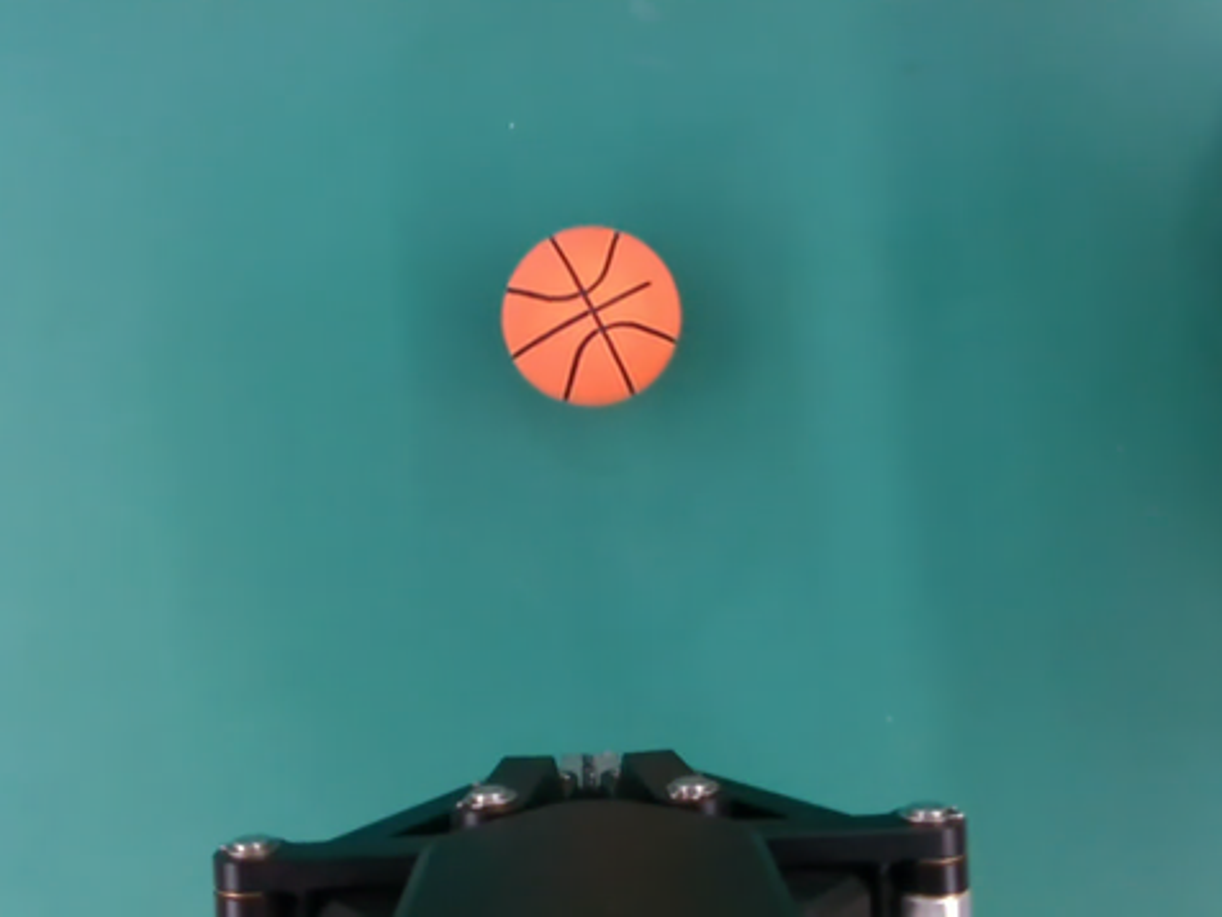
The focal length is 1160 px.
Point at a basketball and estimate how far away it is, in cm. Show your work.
Location: (591, 317)
Edges: (501, 315), (681, 315)
Size in the image = 681 - 501 = 180 px
True size ~ 6.0 cm
Distance = focal length * true size / size in the image = 1160 * 6.0 / 180 = 38.7 cm
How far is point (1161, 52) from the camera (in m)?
0.422
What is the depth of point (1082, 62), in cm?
42.2
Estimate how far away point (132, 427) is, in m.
0.427
